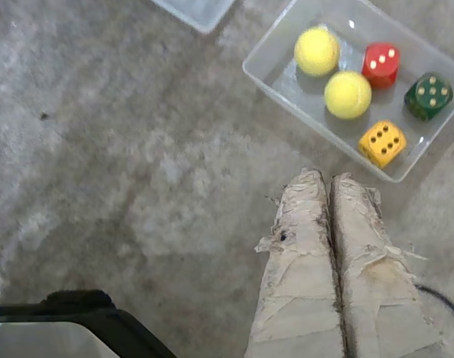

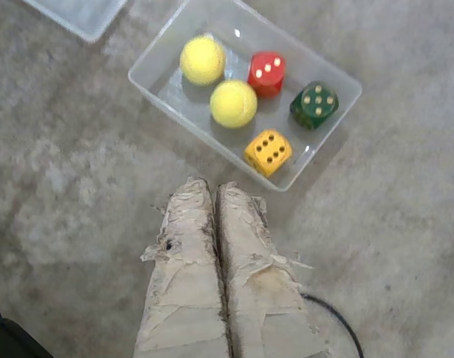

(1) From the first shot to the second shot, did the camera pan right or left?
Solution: right
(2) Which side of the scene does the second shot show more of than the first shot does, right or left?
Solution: right
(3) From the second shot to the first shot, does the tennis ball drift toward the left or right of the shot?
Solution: right
